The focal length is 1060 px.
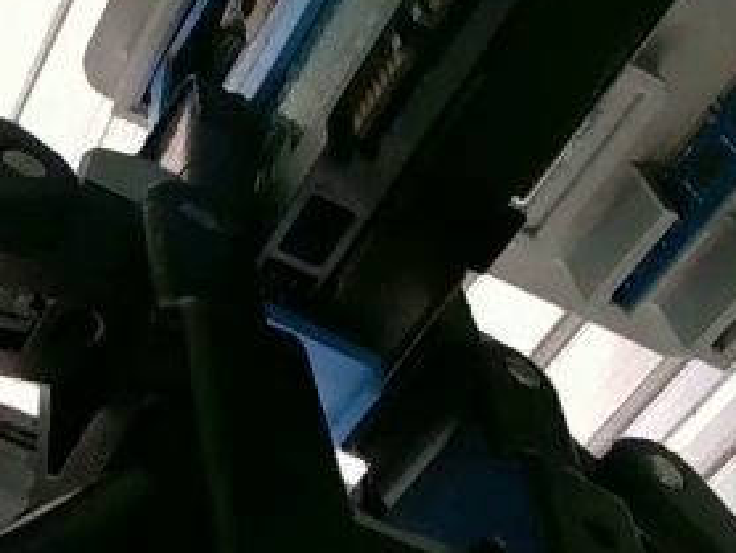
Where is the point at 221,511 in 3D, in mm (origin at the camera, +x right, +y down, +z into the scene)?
(-11, 17, 75)

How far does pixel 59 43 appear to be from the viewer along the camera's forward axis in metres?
0.27

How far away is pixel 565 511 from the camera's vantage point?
9.8 centimetres

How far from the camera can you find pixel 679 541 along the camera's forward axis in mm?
116

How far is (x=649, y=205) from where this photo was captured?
0.956 feet

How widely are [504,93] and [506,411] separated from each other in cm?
3.5

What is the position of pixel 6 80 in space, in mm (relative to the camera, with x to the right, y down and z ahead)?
(-99, -54, 278)

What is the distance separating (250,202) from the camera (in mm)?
125

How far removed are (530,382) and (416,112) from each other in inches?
1.48

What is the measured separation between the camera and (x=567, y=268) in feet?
1.03

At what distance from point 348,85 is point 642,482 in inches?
2.14

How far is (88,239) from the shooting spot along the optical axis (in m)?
0.11

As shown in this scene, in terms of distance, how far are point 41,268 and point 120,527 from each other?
0.113ft

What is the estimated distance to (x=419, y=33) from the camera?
10.9cm

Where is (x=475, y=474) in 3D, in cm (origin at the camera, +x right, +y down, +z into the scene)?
(1.1, 2.1, 11.2)

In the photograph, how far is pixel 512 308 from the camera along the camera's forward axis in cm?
33.7

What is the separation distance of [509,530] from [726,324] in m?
0.23

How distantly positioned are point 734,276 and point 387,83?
0.728 ft
